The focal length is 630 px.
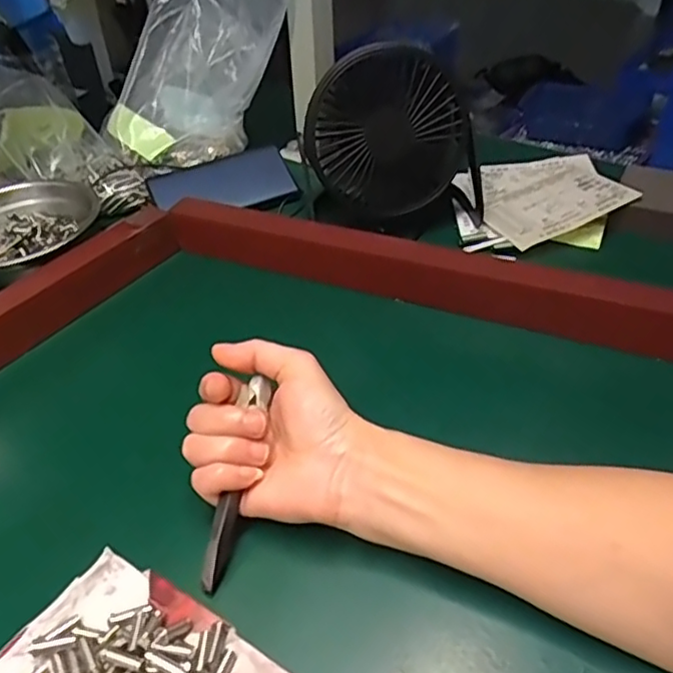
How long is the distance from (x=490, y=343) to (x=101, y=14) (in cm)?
58.1

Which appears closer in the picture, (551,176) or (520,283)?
(520,283)

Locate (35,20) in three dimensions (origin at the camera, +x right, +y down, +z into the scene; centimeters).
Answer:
(-35.3, -37.1, 74.1)

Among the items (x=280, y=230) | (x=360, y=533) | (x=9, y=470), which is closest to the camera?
(x=360, y=533)

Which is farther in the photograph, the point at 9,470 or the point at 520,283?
the point at 9,470

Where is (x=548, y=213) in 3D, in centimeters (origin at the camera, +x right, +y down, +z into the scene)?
(17.3, -10.0, 51.7)

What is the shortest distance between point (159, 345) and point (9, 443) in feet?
0.49

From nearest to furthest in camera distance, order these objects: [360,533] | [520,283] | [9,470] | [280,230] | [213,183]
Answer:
[360,533] < [520,283] < [280,230] < [9,470] < [213,183]

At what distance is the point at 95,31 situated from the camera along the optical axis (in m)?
0.73

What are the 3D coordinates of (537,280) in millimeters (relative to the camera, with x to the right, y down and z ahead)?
(130, -36, 409)

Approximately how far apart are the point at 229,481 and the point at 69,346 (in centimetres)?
30.1

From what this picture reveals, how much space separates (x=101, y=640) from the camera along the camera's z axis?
28.7cm

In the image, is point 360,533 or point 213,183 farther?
point 213,183

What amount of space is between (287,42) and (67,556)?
1.598 feet

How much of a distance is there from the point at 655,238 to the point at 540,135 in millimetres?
1408

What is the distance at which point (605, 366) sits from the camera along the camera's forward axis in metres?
0.43

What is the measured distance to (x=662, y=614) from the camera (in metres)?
0.25

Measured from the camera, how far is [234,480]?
1.035 ft

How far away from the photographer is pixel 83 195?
0.53 m

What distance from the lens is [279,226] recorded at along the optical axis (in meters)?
0.49

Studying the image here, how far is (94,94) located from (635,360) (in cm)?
71.9

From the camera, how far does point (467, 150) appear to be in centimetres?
51.1

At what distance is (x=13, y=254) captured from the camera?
48.7cm
